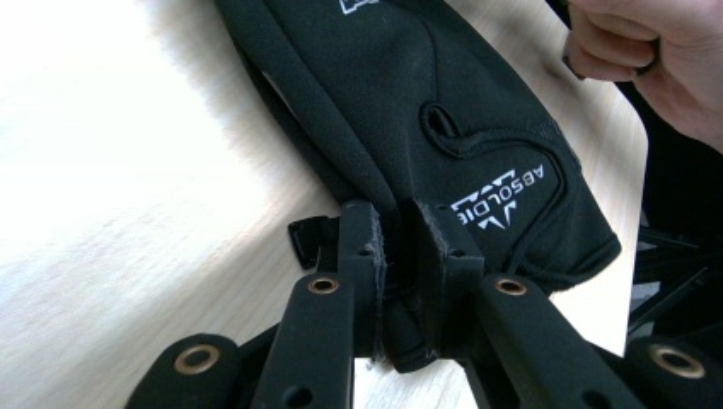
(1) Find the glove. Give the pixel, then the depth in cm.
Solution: 410,109, 10.4 cm
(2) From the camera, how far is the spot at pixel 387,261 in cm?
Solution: 9.5
